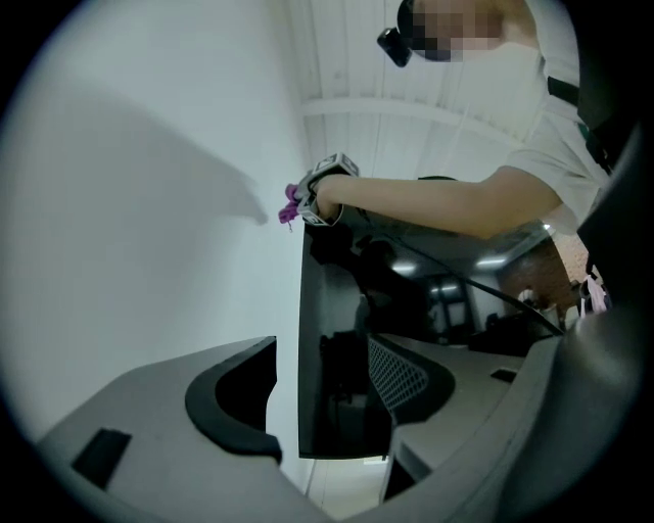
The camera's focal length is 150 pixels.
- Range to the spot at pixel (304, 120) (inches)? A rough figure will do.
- 45 in.
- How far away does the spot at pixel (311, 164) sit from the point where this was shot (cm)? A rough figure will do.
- 153 cm.
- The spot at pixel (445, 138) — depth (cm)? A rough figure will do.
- 118 cm.
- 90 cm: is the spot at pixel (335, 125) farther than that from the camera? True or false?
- True.
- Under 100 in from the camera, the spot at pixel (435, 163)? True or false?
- True.
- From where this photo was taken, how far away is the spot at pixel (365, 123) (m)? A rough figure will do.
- 1.17 m.
